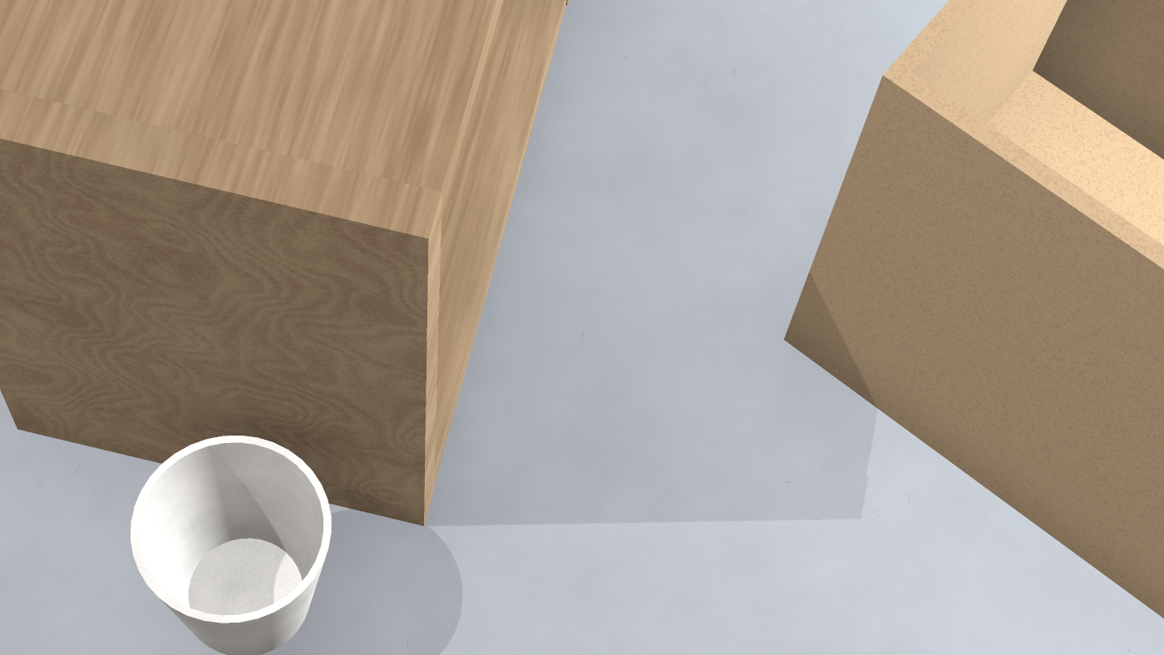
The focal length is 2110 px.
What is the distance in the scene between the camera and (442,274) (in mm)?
925

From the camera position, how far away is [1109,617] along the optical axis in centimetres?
89.7

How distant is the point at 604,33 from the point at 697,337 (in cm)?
16.4

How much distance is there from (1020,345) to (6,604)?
422 millimetres

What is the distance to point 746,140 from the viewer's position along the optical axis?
98.6cm

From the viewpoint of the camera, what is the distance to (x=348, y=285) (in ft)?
2.301

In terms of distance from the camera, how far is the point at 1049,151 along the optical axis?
0.992 m

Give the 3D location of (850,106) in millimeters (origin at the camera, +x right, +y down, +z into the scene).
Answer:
(127, -104, 998)

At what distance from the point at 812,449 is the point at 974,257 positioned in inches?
6.26

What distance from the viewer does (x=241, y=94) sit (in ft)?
2.220

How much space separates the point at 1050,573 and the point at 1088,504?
4.8 cm

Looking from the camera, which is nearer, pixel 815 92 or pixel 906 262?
pixel 906 262

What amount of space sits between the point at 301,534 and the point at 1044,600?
1.035 ft

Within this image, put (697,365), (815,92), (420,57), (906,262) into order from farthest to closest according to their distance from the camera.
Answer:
(815,92) > (697,365) > (906,262) > (420,57)

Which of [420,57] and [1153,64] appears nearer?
[420,57]

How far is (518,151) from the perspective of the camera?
0.955m

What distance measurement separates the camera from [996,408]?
86.3 cm

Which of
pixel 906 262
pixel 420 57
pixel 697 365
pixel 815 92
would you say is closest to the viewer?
pixel 420 57

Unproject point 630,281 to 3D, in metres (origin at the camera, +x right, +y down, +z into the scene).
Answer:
(0.022, -0.021, 0.950)

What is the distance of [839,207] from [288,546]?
265 mm

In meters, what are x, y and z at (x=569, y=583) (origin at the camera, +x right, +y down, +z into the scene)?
(-0.005, 0.107, 0.886)

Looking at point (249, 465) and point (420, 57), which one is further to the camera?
point (249, 465)

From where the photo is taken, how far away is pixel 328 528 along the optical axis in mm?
803
